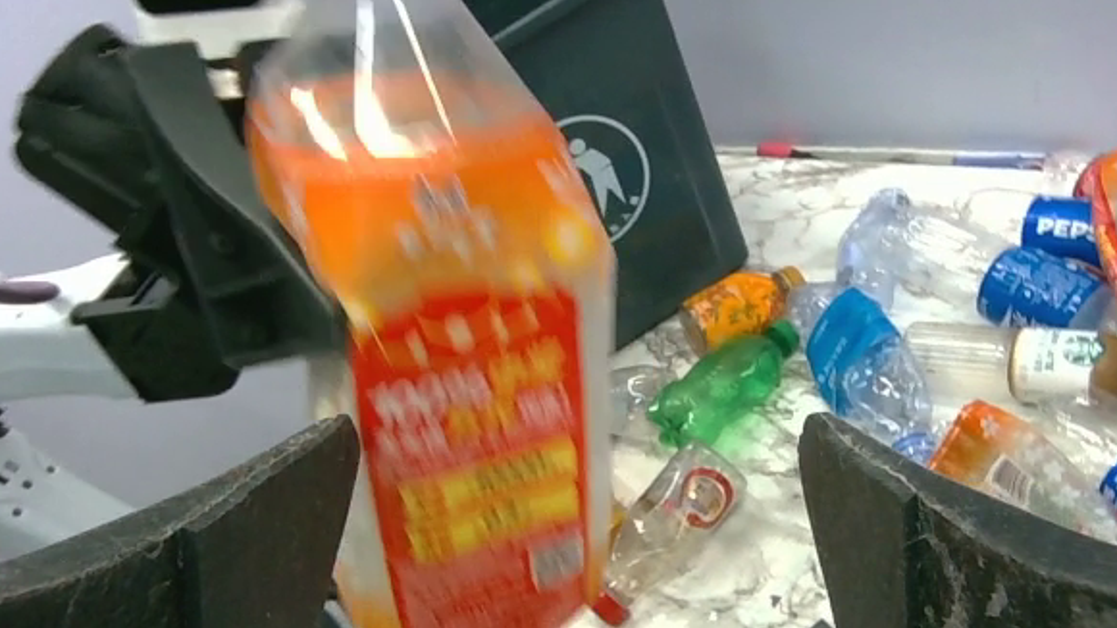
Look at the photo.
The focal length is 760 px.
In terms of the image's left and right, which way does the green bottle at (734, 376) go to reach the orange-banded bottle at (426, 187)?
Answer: Left.
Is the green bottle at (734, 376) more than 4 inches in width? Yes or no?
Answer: No.
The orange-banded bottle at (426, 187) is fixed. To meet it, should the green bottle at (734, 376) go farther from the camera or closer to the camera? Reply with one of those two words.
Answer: Closer.
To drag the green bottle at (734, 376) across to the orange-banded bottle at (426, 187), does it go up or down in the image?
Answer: Up.
